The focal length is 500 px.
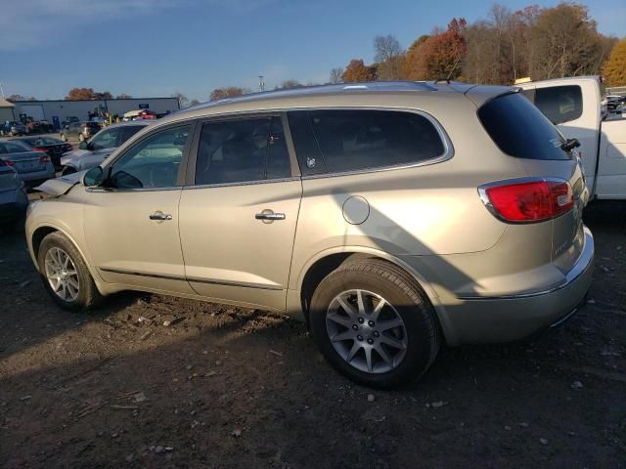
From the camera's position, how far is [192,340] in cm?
399

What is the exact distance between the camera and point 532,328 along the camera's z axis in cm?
272

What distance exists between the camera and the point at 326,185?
306 cm

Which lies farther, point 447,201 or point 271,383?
point 271,383

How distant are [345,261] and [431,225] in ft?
2.12

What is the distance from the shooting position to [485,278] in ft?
8.79

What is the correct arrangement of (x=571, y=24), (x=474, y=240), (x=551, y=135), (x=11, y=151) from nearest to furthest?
(x=474, y=240)
(x=551, y=135)
(x=11, y=151)
(x=571, y=24)

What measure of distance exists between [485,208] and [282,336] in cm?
200

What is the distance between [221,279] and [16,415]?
1521 mm

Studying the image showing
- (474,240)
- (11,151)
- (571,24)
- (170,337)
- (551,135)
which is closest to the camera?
(474,240)

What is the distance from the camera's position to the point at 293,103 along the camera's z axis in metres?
3.35

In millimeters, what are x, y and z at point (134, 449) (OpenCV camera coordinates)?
(-980, 1185, 2725)

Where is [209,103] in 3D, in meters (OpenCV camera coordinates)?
(-0.82, -1.05, 3.94)

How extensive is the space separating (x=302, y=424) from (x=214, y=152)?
199cm

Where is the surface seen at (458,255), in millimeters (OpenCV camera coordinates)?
(786, 114, 2684)

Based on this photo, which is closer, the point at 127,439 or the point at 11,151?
the point at 127,439

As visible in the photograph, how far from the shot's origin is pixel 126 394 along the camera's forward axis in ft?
10.7

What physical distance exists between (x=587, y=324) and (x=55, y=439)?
3.74m

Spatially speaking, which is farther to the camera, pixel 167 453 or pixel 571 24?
pixel 571 24

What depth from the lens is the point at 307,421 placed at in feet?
9.46

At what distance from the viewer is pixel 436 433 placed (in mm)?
2715

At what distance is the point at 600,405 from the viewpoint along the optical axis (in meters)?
2.85

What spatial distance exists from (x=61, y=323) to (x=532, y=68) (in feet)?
182
